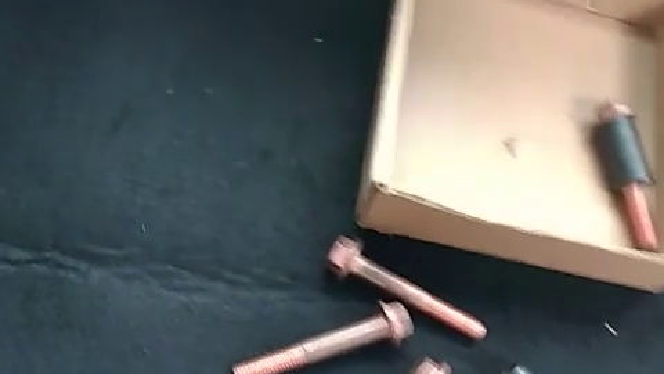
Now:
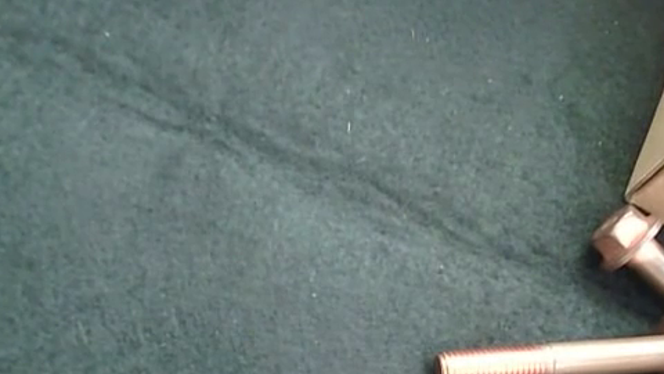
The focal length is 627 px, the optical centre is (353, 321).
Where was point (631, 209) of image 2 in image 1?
[339, 240]
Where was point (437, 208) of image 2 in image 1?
[218, 267]
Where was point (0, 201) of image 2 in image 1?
out of view
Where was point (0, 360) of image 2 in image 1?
out of view
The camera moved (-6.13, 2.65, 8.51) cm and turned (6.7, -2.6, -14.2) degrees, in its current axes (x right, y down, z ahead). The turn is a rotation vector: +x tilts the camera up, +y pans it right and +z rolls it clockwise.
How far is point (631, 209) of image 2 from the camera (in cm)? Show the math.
Match in image 1: (339, 240)
Lens distortion: small
Without the rotation = (339, 240) rotated by (-6.7, 2.6, 14.2) degrees = (378, 316)
Shift in x = 378 - 631 = -253 px
Pixels from centre = 378 - 353 = 25 px
Depth = (focal length × move right - pixels from centre × move ahead) / shift = (627 × (-6.13) - 25 × 8.51) / (-253) = (-3843.51 - 212.75) / (-253) = -4056.26 / (-253) = 16.0 cm
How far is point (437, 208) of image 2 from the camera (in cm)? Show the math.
Match in image 1: (218, 267)
Lens distortion: small
Without the rotation = (218, 267) rotated by (-6.7, 2.6, 14.2) degrees = (256, 312)
Shift in x = 256 - 437 = -181 px
Pixels from centre = 256 - 353 = -97 px
Depth = (focal length × move right - pixels from centre × move ahead) / shift = (627 × (-6.13) - (-97) × 8.51) / (-181) = (-3843.51 - (-825.47)) / (-181) = -3018.04 / (-181) = 16.7 cm
